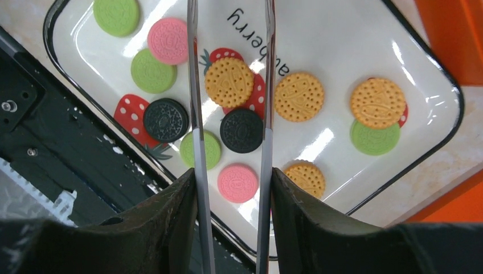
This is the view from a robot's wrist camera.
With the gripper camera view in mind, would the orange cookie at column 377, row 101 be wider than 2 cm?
yes
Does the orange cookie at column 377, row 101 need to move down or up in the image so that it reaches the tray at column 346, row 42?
up
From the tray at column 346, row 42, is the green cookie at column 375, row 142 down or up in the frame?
down
